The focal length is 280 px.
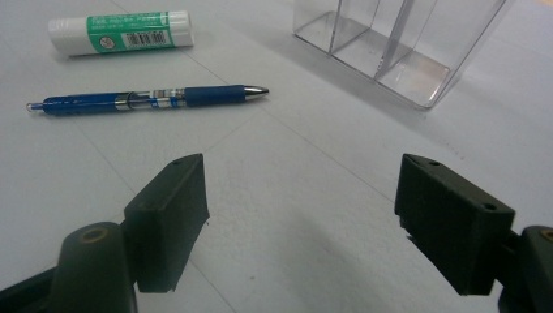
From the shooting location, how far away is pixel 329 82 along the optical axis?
0.697 feet

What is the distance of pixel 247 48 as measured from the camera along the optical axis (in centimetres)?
23.5

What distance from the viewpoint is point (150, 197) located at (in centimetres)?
6.8

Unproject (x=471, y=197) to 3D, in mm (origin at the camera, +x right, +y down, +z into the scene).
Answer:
(48, 10, 70)

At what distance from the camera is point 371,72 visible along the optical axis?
0.727ft

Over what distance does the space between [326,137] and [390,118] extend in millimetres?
50

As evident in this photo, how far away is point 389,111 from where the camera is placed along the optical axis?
198mm

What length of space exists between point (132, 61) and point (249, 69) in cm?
9.2

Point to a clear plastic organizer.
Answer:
[397,44]

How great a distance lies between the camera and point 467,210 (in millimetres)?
69

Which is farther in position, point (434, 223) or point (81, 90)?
point (81, 90)

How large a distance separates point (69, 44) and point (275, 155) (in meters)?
0.18

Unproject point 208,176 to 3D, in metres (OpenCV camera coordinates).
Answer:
(-0.039, 0.012, 0.163)

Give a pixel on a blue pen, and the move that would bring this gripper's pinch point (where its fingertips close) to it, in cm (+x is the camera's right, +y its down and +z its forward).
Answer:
[148, 99], offset (-9.2, -4.3, 7.1)

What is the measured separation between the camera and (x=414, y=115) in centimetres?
19.6

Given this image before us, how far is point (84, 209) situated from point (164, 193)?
0.11 metres

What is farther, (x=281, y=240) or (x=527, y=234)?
(x=281, y=240)

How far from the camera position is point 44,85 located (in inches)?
7.98

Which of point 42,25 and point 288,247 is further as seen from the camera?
point 42,25
